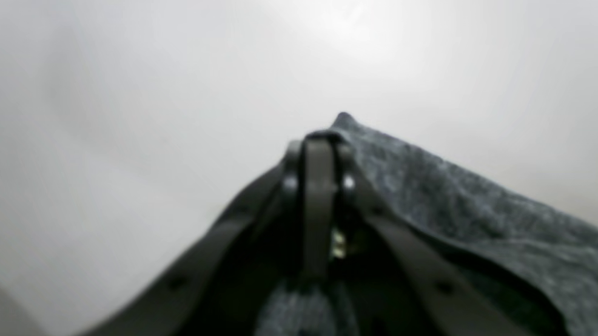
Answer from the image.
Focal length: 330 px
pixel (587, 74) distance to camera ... 16 centimetres
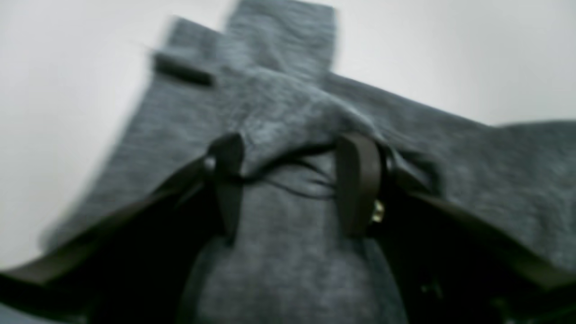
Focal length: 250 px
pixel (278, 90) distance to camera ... 12 centimetres
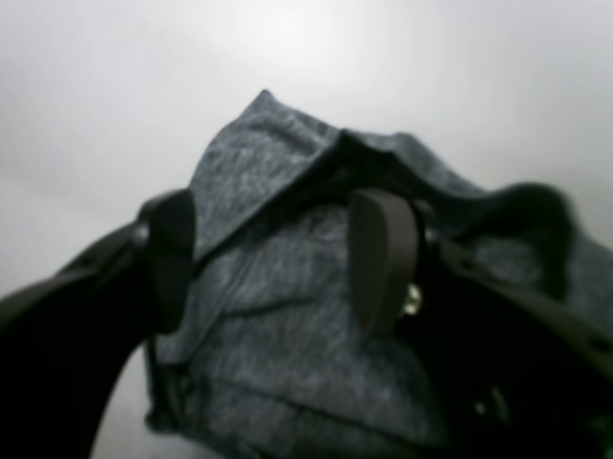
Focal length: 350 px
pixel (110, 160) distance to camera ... 18 centimetres
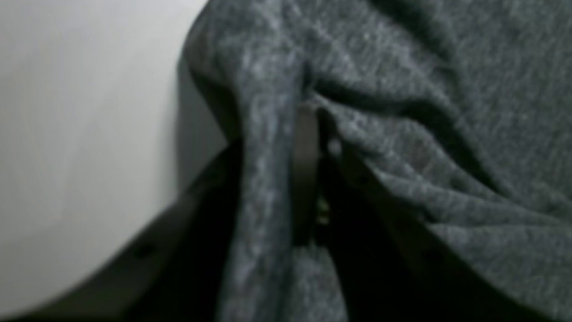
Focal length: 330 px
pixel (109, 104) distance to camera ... 10 centimetres
